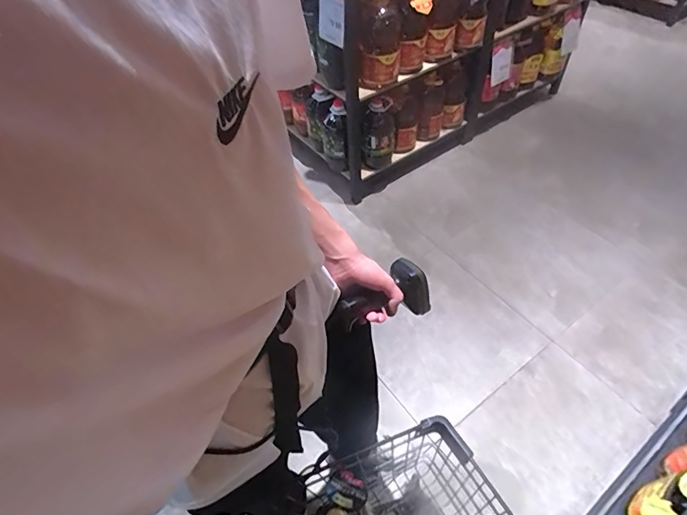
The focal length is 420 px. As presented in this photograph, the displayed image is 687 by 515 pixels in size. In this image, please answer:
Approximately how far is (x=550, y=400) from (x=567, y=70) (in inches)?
74.69

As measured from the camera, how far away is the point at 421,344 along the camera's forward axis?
150.7cm

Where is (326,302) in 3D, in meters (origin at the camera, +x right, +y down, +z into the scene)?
(-0.024, 0.062, 0.566)

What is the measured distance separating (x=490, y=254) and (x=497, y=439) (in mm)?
732

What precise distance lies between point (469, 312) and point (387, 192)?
69.3 centimetres

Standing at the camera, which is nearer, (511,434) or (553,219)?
(511,434)

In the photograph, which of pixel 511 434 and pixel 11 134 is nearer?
pixel 11 134

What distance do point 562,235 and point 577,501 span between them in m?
1.010

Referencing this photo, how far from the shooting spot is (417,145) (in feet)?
6.578

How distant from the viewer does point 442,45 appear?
1.632 meters

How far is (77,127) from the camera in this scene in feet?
0.596

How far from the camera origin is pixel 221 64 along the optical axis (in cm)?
23.1

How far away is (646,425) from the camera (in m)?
1.286

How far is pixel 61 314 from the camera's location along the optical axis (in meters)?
0.202

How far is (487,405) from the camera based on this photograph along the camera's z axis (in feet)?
4.482

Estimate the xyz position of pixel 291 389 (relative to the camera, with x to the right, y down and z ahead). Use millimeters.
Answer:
(-58, 147, 465)

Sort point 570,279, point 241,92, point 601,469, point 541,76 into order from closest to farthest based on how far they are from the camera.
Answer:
point 241,92
point 601,469
point 570,279
point 541,76

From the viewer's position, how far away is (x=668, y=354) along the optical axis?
1428 mm

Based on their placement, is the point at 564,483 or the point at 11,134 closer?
the point at 11,134

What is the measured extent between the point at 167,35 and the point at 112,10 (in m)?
0.025

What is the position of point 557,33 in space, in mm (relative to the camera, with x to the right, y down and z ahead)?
(1035, -1087, 2018)

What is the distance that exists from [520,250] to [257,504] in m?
1.379

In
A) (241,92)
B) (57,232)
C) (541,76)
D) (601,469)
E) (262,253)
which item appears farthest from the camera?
(541,76)
